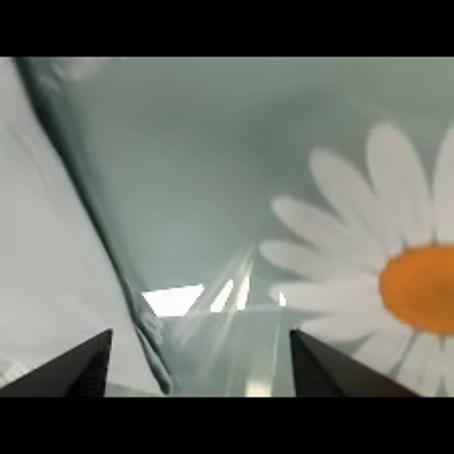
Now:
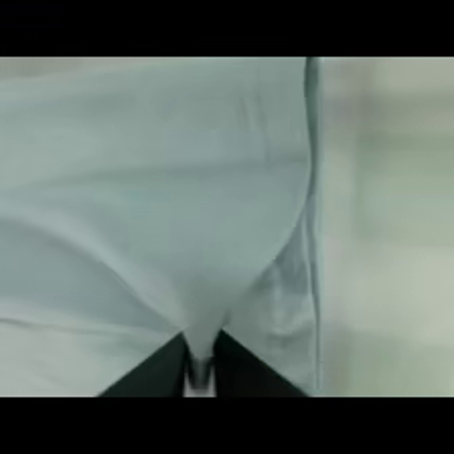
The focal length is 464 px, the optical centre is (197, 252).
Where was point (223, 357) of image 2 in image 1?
on the gripper
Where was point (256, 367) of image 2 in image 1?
on the gripper
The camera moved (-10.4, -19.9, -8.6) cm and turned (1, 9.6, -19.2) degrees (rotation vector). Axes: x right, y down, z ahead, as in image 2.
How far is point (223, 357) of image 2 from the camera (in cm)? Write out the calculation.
Match in image 1: it moves with the camera, so can't triangulate
Depth ≈ 16.5 cm
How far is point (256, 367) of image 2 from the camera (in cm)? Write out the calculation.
Match in image 1: it moves with the camera, so can't triangulate
Depth ≈ 15.2 cm
